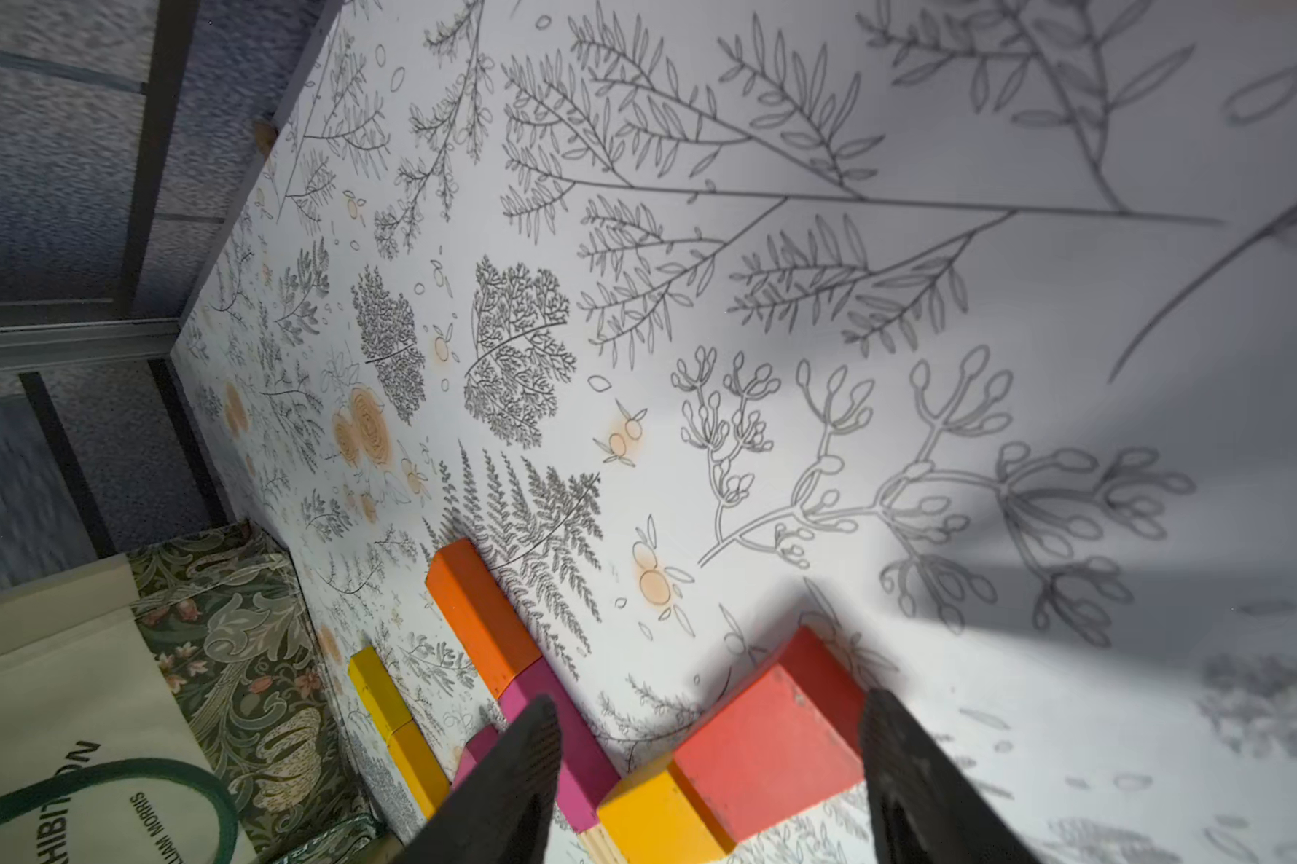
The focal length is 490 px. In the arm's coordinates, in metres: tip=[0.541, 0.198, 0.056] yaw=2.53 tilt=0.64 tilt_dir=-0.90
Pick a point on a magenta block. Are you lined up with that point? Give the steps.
Magenta block: pixel (590, 778)
Going straight down, the gripper lands at: (787, 627)
Offset right in the image ≈ -0.076 m
Offset up in the image ≈ -0.094 m
Image right, in the arm's axes = (cos(yaw), sin(yaw)) = (cos(2.53), sin(2.53)) = (-0.819, 0.574)
Image up, in the arm's axes = (-sin(yaw), cos(yaw)) = (-0.574, -0.819)
Move = offset right × image right + offset up × image up = -0.076 × (-0.819, 0.574) + (-0.094) × (-0.574, -0.819) = (0.116, 0.033) m
Target = tip + move = (0.541, 0.198) + (0.116, 0.033) = (0.657, 0.231) m
Length of the move = √(0.116² + 0.033²) = 0.121 m
Lined up (within 0.02 m)? 0.121 ≥ 0.02, so no
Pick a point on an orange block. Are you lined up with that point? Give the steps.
Orange block: pixel (473, 605)
Going straight down, the gripper lands at: (787, 627)
Offset right in the image ≈ -0.136 m
Offset up in the image ≈ -0.044 m (measured parallel to the ground, though from here the point appears above the landing spot)
Image right, in the arm's axes = (cos(yaw), sin(yaw)) = (cos(2.53), sin(2.53)) = (-0.819, 0.574)
Image up, in the arm's axes = (-sin(yaw), cos(yaw)) = (-0.574, -0.819)
Move = offset right × image right + offset up × image up = -0.136 × (-0.819, 0.574) + (-0.044) × (-0.574, -0.819) = (0.137, -0.042) m
Target = tip + move = (0.541, 0.198) + (0.137, -0.042) = (0.678, 0.156) m
Length of the move = √(0.137² + (-0.042)²) = 0.143 m
Lined up (within 0.02 m)? 0.143 ≥ 0.02, so no
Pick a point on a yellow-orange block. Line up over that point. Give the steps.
Yellow-orange block: pixel (371, 681)
Going straight down, the gripper lands at: (787, 627)
Offset right in the image ≈ -0.304 m
Offset up in the image ≈ -0.171 m
Image right, in the arm's axes = (cos(yaw), sin(yaw)) = (cos(2.53), sin(2.53)) = (-0.819, 0.574)
Image up, in the arm's axes = (-sin(yaw), cos(yaw)) = (-0.574, -0.819)
Move = offset right × image right + offset up × image up = -0.304 × (-0.819, 0.574) + (-0.171) × (-0.574, -0.819) = (0.347, -0.034) m
Target = tip + move = (0.541, 0.198) + (0.347, -0.034) = (0.888, 0.164) m
Length of the move = √(0.347² + (-0.034)²) = 0.349 m
Lined up before the move (within 0.02 m)? 0.349 ≥ 0.02, so no
